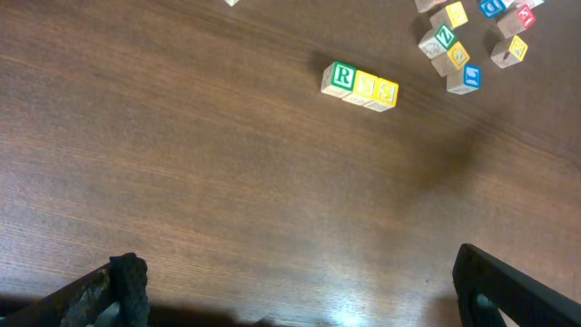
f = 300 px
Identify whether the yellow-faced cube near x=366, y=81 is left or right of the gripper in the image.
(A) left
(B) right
B
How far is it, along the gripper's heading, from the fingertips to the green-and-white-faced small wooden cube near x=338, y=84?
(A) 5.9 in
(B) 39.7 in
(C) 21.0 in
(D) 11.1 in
D
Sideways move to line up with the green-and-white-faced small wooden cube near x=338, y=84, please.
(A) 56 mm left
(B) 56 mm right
B
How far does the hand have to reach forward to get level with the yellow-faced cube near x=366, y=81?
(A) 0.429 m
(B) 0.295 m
B
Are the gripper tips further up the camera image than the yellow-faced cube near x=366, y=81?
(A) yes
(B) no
B
